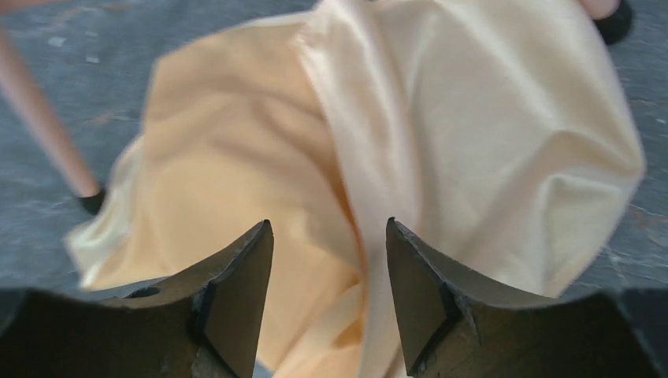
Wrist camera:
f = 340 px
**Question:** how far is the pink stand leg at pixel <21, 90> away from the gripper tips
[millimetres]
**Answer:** Distance is 166 millimetres.

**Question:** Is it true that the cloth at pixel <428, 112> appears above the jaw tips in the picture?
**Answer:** Yes.

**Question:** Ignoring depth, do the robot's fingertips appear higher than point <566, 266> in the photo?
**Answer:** Yes.

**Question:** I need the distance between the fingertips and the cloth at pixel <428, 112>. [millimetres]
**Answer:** I'd put it at 114 millimetres.

